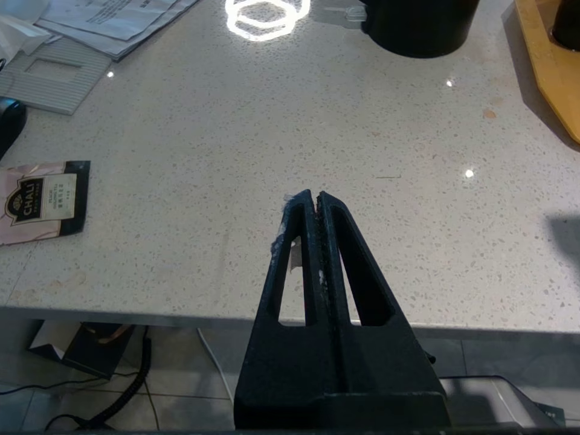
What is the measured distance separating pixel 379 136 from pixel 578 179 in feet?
0.67

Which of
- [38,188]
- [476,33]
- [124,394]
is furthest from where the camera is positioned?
[124,394]

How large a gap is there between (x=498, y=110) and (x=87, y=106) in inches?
18.98

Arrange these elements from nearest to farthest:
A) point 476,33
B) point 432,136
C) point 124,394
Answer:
point 432,136 → point 476,33 → point 124,394

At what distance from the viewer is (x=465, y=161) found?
1.358 ft

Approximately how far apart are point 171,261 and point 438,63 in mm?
403

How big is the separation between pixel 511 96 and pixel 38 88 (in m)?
0.57

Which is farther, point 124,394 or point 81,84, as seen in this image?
point 124,394

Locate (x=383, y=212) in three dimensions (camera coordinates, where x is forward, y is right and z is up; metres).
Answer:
(0.382, 0.091, 0.005)

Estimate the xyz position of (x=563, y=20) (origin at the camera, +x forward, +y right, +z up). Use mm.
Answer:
(489, 337, 244)

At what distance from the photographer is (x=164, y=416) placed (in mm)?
1043

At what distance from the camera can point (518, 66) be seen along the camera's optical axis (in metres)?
0.49

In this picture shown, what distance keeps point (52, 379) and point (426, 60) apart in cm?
112.9

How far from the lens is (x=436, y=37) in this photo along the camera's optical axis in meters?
0.48

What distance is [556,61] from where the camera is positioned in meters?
0.49

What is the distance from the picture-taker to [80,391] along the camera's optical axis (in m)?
1.07

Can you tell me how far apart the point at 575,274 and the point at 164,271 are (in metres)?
0.37

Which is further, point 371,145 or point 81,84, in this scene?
point 81,84

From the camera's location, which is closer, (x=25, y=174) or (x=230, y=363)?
(x=25, y=174)

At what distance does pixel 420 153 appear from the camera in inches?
16.52

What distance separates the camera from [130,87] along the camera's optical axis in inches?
18.59

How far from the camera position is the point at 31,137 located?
0.43 meters

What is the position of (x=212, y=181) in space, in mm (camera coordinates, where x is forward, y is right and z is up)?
(400, -80, 37)
